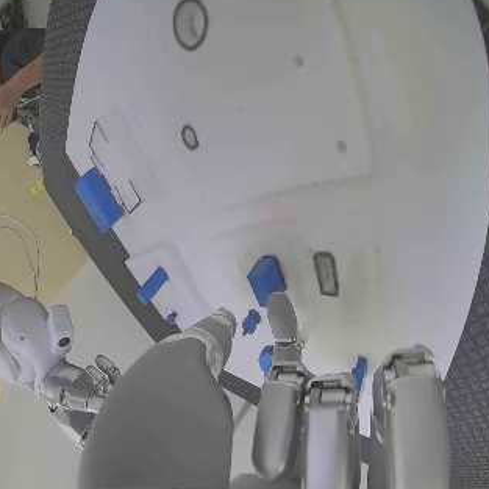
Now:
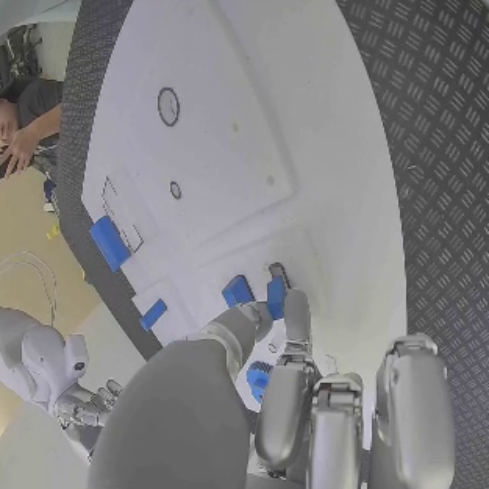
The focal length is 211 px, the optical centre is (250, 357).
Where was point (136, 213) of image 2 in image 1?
[133, 165]
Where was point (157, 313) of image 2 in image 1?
[156, 283]
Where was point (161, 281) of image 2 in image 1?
[162, 247]
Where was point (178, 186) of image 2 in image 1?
[195, 133]
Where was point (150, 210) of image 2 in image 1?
[151, 162]
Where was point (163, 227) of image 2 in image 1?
[167, 184]
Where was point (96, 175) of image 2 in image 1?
[82, 121]
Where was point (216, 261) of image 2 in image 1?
[238, 233]
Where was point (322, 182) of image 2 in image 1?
[408, 169]
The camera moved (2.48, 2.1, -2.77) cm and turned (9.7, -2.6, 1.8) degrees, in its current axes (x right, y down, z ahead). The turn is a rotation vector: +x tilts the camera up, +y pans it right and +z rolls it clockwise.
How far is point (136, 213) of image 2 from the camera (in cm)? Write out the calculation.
In image 1: (133, 165)
Lens distortion: too large to triangulate
Depth ~ 17.2 cm
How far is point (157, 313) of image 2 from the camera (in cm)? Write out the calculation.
In image 1: (156, 283)
Lens distortion: too large to triangulate
Depth ~ 25.1 cm
